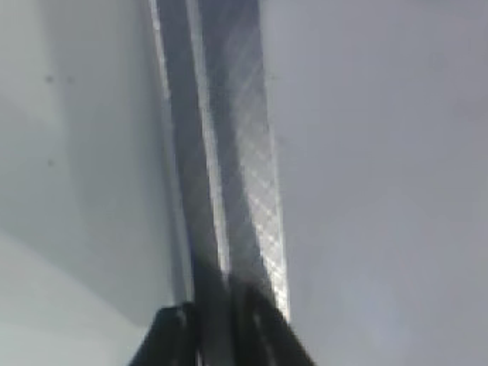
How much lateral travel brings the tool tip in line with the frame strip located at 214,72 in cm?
left by 0.1 cm
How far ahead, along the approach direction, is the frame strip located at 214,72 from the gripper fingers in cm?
0.9 cm
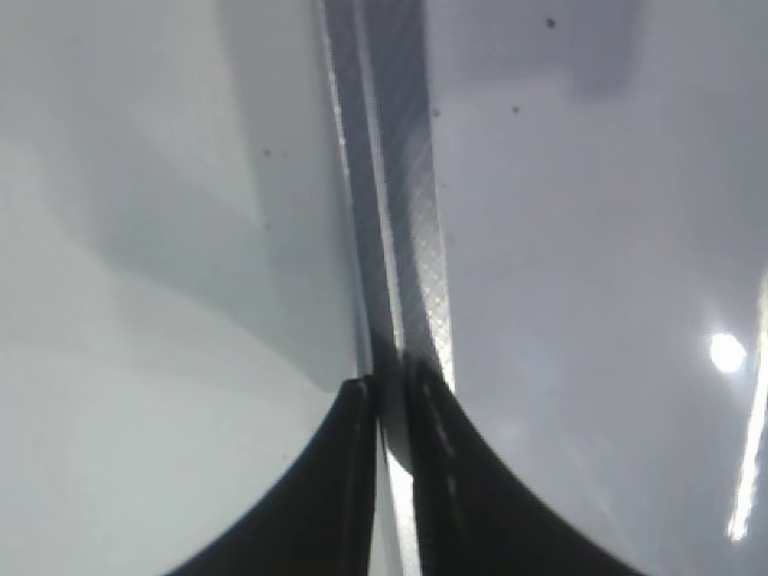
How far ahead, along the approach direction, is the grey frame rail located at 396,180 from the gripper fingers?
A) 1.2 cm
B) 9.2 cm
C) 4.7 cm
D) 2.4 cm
A) 1.2 cm
